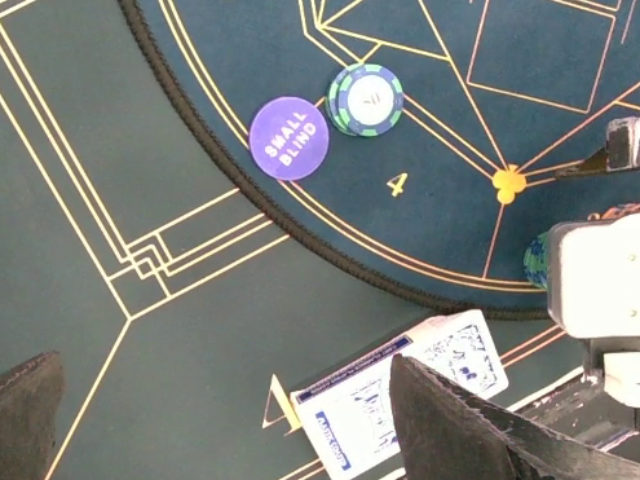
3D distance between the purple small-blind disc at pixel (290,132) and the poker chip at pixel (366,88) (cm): 5.0
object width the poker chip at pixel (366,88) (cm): 4.3
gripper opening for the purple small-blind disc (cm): 4.7
